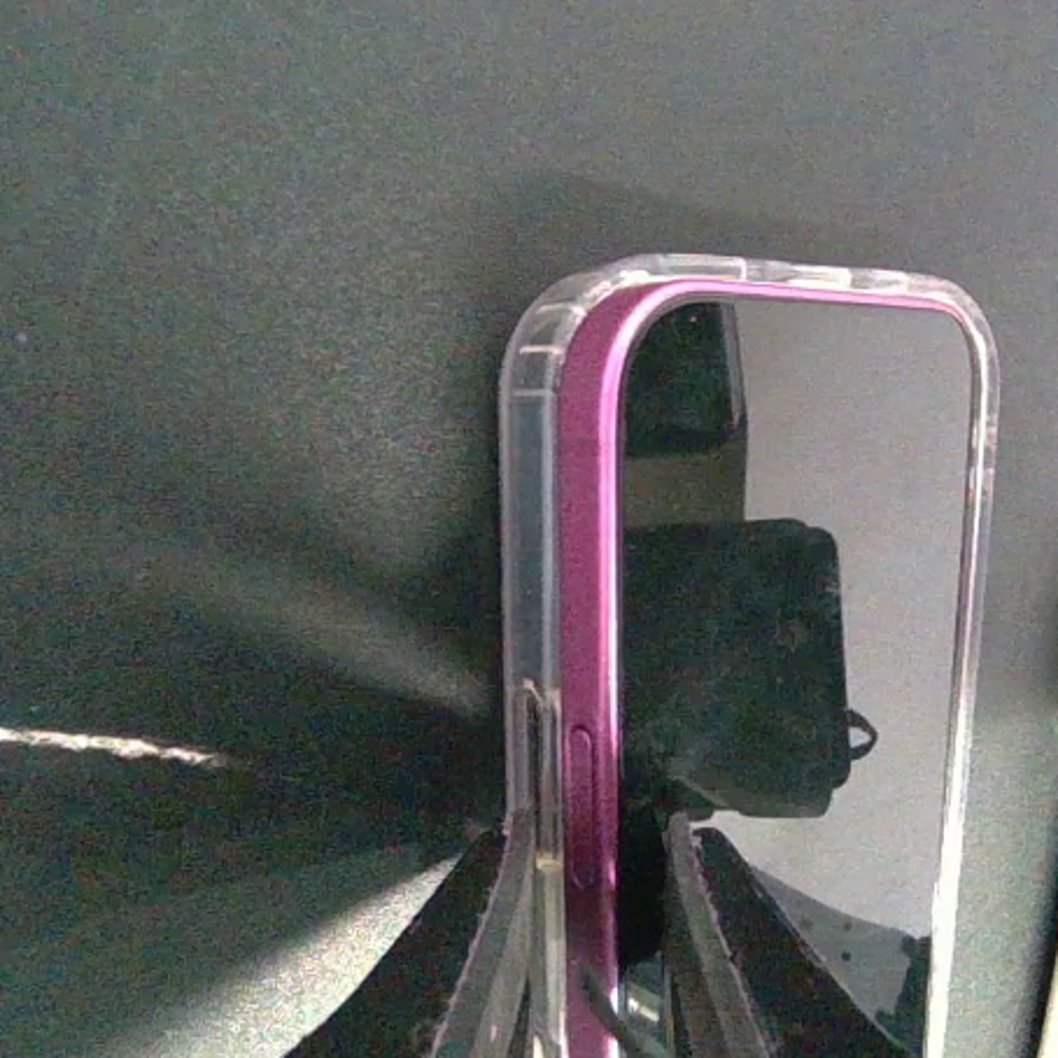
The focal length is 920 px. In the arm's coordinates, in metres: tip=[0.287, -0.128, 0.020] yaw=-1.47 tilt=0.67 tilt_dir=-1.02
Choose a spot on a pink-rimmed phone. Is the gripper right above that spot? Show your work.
Pink-rimmed phone: at (576, 339)
Where the gripper would land: (598, 878)
Error right in the image ≈ -0.001 m
Error up in the image ≈ 0.055 m
Image right, in the arm's axes = (cos(yaw), sin(yaw)) = (cos(-1.47), sin(-1.47)) = (0.101, -0.995)
Image up, in the arm's axes = (-sin(yaw), cos(yaw)) = (0.995, 0.101)
Move = error right × image right + error up × image up = -0.001 × (0.101, -0.995) + 0.055 × (0.995, 0.101) = (0.055, 0.007) m
Target = tip + move = (0.287, -0.128) + (0.055, 0.007) = (0.342, -0.121) m
Distance to move = √(0.055² + 0.007²) = 0.055 m
Lined up (within 0.02 m)? 0.055 ≥ 0.02, so no
